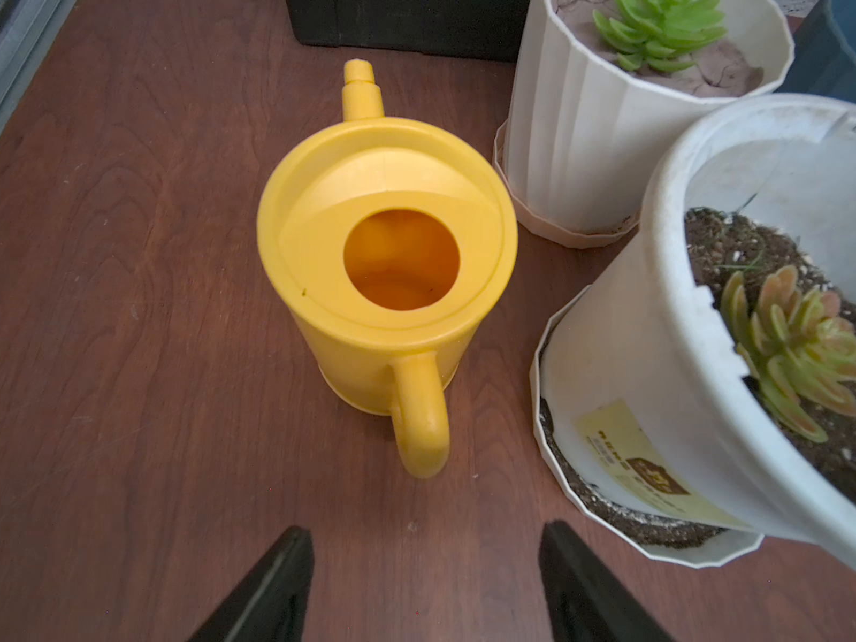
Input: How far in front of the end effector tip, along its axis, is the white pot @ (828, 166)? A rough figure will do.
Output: 10 centimetres
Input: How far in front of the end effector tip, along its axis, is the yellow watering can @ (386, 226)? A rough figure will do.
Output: 7 centimetres
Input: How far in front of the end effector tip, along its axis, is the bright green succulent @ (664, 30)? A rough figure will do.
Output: 17 centimetres
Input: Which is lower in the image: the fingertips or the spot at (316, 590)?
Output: the spot at (316, 590)
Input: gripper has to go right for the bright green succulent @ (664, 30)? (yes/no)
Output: yes
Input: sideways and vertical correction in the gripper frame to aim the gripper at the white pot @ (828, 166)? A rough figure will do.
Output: 17 centimetres to the right, then 8 centimetres up
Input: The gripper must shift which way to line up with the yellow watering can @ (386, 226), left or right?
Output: left
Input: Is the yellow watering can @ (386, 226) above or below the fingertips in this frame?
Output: above
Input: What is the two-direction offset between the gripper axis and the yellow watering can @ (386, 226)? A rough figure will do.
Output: 2 centimetres to the left, then 6 centimetres up
